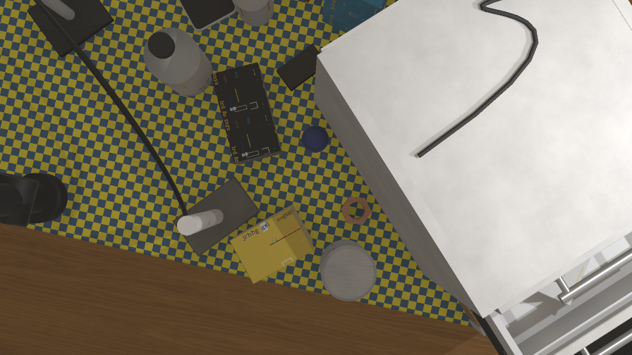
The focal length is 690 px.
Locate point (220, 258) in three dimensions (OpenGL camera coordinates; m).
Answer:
(-0.141, -0.120, -1.012)

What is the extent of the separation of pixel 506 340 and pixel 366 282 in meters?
0.200

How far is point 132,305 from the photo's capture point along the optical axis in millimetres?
1801

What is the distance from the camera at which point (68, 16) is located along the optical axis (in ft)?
3.231

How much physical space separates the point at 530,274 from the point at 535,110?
0.161 meters

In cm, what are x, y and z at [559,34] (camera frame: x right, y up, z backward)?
(24.0, 14.1, -67.6)

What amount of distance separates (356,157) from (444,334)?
1.038 m

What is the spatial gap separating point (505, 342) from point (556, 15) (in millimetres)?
370

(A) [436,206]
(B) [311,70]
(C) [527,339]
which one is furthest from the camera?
(B) [311,70]

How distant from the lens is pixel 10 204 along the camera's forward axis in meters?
0.843

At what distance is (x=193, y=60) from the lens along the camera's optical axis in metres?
0.870

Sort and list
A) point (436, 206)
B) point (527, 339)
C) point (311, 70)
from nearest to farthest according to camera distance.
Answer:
point (436, 206)
point (527, 339)
point (311, 70)

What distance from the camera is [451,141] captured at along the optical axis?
0.673 m

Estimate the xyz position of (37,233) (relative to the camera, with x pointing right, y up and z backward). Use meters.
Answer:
(-0.731, -0.147, -1.800)

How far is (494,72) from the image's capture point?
0.674 metres

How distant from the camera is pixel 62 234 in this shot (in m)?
1.010

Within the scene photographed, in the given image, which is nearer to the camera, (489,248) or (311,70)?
(489,248)

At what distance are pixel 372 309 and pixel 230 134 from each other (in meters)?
0.996

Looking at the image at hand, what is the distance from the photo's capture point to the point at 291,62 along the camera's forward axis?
99.8 cm

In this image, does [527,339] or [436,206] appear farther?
[527,339]

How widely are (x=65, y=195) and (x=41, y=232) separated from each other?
885 mm

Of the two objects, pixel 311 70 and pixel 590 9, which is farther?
pixel 311 70

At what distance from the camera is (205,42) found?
101.7cm
